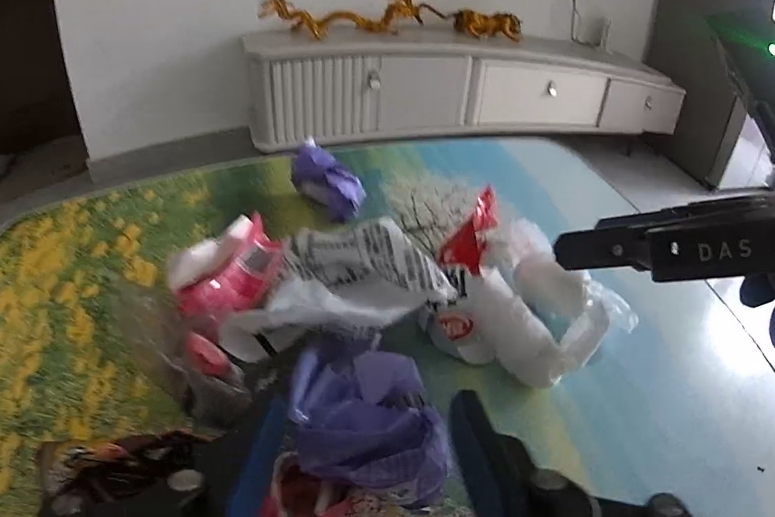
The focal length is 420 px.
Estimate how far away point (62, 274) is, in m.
0.241
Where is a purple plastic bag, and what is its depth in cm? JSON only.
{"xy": [318, 175], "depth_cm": 27.5}
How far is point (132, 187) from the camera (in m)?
0.318
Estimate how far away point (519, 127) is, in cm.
128.7
